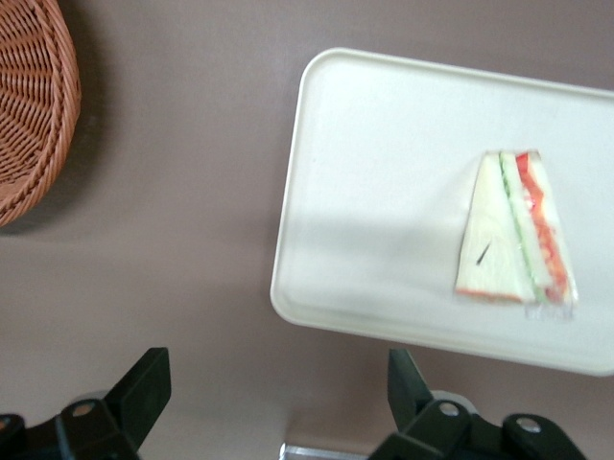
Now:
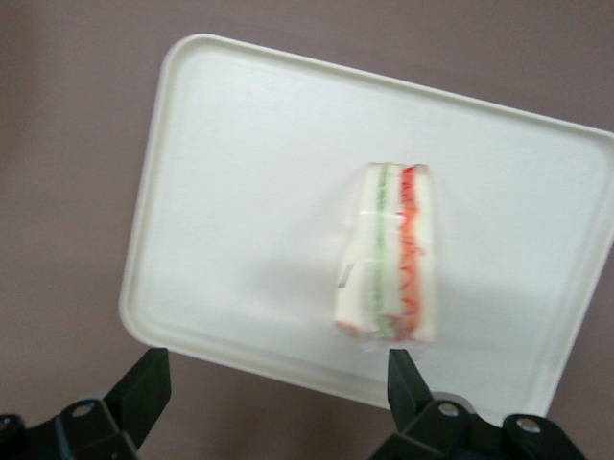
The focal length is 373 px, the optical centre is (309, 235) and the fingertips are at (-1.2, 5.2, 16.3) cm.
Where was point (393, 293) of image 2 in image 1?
[540, 267]
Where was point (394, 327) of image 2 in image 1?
[548, 296]
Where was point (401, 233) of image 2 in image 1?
[532, 215]
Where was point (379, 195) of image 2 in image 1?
[504, 181]
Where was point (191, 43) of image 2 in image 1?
[322, 58]
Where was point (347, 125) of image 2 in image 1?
[464, 120]
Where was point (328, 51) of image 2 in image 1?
[446, 53]
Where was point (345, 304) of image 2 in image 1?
[488, 278]
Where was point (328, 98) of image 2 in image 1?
[446, 97]
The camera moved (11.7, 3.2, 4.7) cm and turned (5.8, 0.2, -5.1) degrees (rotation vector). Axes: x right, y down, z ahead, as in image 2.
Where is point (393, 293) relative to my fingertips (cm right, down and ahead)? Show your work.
In image 1: (540, 267)
Lens distortion: small
With the camera's turn undone = (540, 267) rotated by (-5.8, -0.2, 5.1) degrees = (537, 326)
Parallax in x = 537 − 393 = 144 px
Pixels from centre = 537 − 309 = 228 px
Depth = (focal length × move right − pixels from centre × move ahead) / parallax = (373 × 11.7 − 228 × 4.7) / 144 = (4364.1 − 1071.6) / 144 = 3292.5 / 144 = 22.9 cm
Right of the camera = (x − centre x) × depth / focal length = (393 − 309) × 22.9 / 373 = 5.2 cm
Down from the camera = (y − centre y) × depth / focal length = (293 − 235) × 22.9 / 373 = 3.6 cm
From the fingertips = (right, down, depth) − fingertips = (5.2, 3.6, 22.9) − (-1.2, 5.2, 16.3) = (6.4, -1.6, 6.6) cm
If I closed now, would that point be between the fingertips? no
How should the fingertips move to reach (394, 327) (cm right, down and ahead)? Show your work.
In image 1: (548, 296)
Lens distortion: small
With the camera's turn undone = (548, 296) rotated by (-5.8, -0.2, 5.1) degrees = (544, 357)
Parallax in x = 544 − 394 = 150 px
Pixels from centre = 544 − 309 = 235 px
Depth = (focal length × move right − pixels from centre × move ahead) / parallax = (373 × 11.7 − 235 × 4.7) / 150 = (4364.1 − 1104.5) / 150 = 3259.6 / 150 = 21.7 cm
Right of the camera = (x − centre x) × depth / focal length = (394 − 309) × 21.7 / 373 = 4.9 cm
Down from the camera = (y − centre y) × depth / focal length = (327 − 235) × 21.7 / 373 = 5.4 cm
From the fingertips = (right, down, depth) − fingertips = (4.9, 5.4, 21.7) − (-1.2, 5.2, 16.3) = (6.1, 0.2, 5.4) cm
If I closed now, would that point be between the fingertips? no
